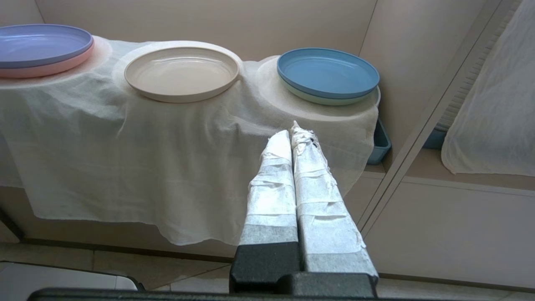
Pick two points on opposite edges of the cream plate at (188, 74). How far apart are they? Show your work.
Physical size: about 19.8 cm
Endpoints: (124, 74), (238, 74)
Size in the image = 238 - 124 = 114 px
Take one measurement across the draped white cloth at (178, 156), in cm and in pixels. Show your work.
Physical size: about 40.3 cm
Endpoints: (165, 237), (198, 42)
Size in the image = sqrt((198 - 165)^2 + (237 - 42)^2) = 198 px
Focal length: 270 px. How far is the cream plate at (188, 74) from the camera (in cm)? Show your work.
Distance = focal length * physical size / size in the image = 270 * 19.8 / 114 = 46.9 cm
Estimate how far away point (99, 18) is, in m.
0.624
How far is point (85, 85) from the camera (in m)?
0.450
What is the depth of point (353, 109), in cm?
46.1
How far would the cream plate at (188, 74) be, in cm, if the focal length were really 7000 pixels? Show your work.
Distance = focal length * physical size / size in the image = 7000 * 19.8 / 114 = 1215.8 cm
